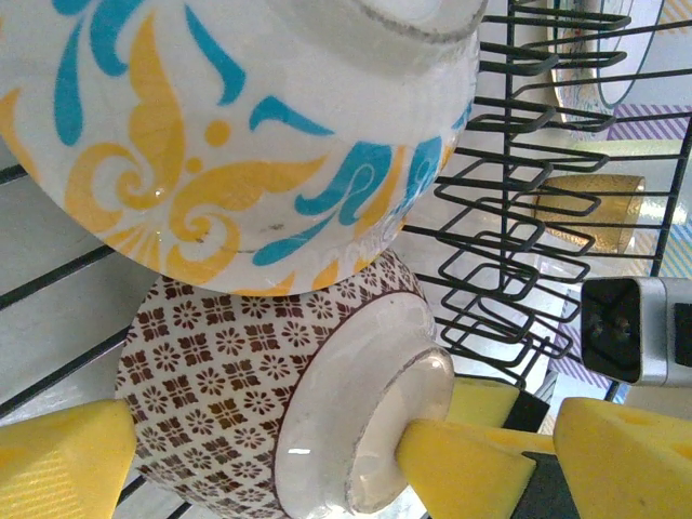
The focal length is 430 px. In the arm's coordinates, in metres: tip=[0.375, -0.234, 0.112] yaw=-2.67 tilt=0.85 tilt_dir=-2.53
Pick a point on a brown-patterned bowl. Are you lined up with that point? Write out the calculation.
Brown-patterned bowl: at (217, 369)
Where the gripper would land if lowered vertically: (297, 393)
Offset right in the image ≈ -0.011 m
Offset up in the image ≈ 0.005 m
Image right, in the arm's axes = (cos(yaw), sin(yaw)) = (cos(-2.67), sin(-2.67)) = (-0.891, -0.454)
Image up, in the arm's axes = (-sin(yaw), cos(yaw)) = (0.454, -0.891)
Move = offset right × image right + offset up × image up = -0.011 × (-0.891, -0.454) + 0.005 × (0.454, -0.891) = (0.012, 0.001) m
Goal = tip + move = (0.375, -0.234) + (0.012, 0.001) = (0.387, -0.233) m
Length of the move = √(0.012² + 0.001²) = 0.012 m
Lined up (within 0.02 m)? 0.012 < 0.02, so yes
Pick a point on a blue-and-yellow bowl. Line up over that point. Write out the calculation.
Blue-and-yellow bowl: at (217, 130)
Where the gripper would land if lowered vertically: (297, 393)
Offset right in the image ≈ -0.018 m
Offset up in the image ≈ 0.061 m
Image right, in the arm's axes = (cos(yaw), sin(yaw)) = (cos(-2.67), sin(-2.67)) = (-0.891, -0.454)
Image up, in the arm's axes = (-sin(yaw), cos(yaw)) = (0.454, -0.891)
Move = offset right × image right + offset up × image up = -0.018 × (-0.891, -0.454) + 0.061 × (0.454, -0.891) = (0.044, -0.046) m
Goal = tip + move = (0.375, -0.234) + (0.044, -0.046) = (0.419, -0.280) m
Length of the move = √(0.044² + (-0.046)²) = 0.064 m
Lined up before the move (within 0.02 m)? 0.064 ≥ 0.02, so no
